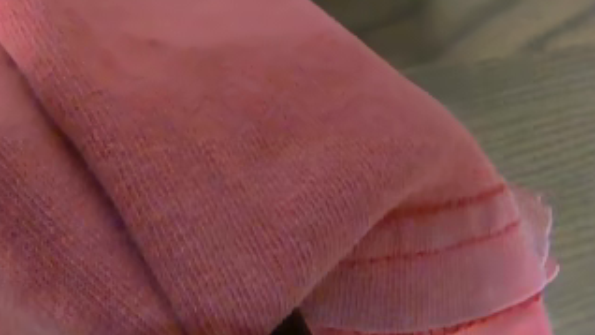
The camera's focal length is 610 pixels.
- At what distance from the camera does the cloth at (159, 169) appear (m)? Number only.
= 0.09
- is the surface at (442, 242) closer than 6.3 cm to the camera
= no
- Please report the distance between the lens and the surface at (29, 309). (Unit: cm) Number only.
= 8
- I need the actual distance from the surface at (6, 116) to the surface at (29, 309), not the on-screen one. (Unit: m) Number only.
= 0.03
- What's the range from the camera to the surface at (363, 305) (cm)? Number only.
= 12
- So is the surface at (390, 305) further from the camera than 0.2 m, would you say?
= no
